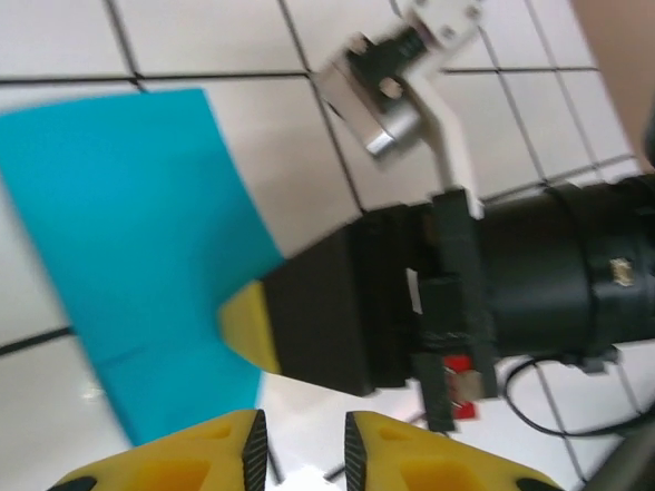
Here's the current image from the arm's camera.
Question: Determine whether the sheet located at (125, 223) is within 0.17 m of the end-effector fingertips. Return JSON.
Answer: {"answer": true}

